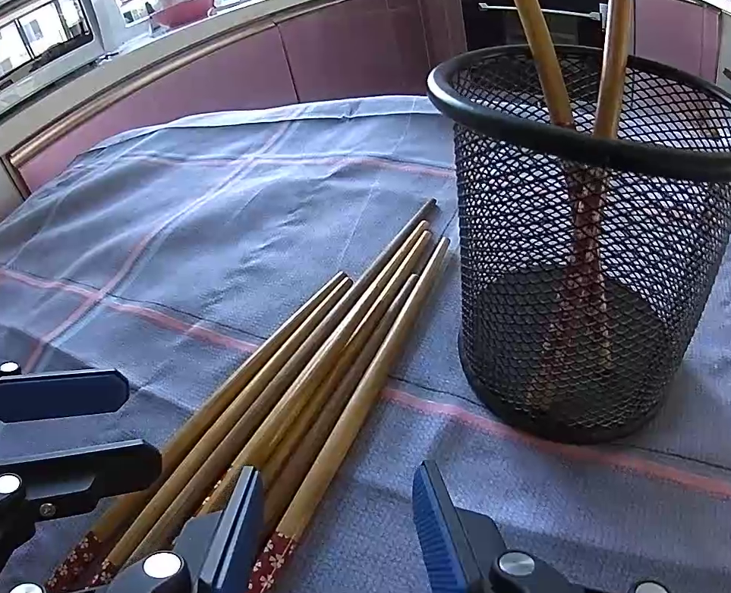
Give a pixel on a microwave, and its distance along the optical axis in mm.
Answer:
(36, 29), 604 mm

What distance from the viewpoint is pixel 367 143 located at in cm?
29.6

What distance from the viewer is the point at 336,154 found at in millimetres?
293

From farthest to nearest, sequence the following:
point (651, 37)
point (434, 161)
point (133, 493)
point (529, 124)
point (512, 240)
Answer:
point (651, 37), point (434, 161), point (133, 493), point (512, 240), point (529, 124)

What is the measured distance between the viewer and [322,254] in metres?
0.217

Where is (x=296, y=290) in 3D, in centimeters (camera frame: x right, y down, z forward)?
(-3.0, -0.3, 20.0)

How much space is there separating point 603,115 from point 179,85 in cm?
85.4

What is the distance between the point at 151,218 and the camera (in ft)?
0.927

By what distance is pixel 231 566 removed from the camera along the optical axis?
0.238 feet

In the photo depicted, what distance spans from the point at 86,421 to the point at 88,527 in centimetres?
5.1

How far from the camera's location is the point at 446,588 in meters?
0.074

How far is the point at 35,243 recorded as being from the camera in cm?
30.5

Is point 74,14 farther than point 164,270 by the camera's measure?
Yes

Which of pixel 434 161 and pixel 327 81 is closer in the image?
pixel 434 161

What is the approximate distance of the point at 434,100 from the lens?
99 mm

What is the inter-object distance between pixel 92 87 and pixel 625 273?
789 mm

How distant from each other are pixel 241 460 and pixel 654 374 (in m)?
0.126

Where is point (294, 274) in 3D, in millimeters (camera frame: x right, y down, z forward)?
(-32, -10, 210)
